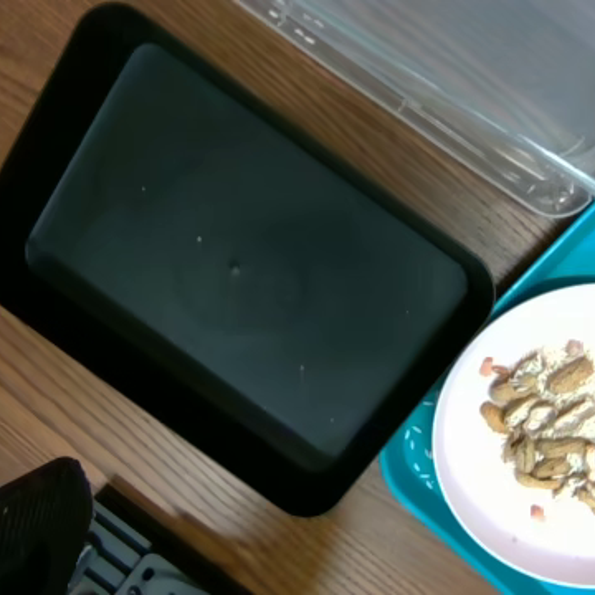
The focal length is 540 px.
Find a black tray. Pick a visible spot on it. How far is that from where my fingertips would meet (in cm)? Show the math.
Where the fingertips would meet: at (341, 489), depth: about 9.5 cm
Black tray: at (192, 248), depth: about 33.6 cm
Ahead = object depth - fingertip depth = 33.6 - 9.5 = 24.1 cm
Right of the fingertips: about -9.6 cm
Down from the fingertips: about -6.5 cm
Total distance = sqrt(ahead^2 + right^2 + down^2) = sqrt(24.1^2 + (-9.6)^2 + (-6.5)^2) = 26.7 cm
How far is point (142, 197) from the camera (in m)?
0.334
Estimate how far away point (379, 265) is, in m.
0.325
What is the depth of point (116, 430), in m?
0.366
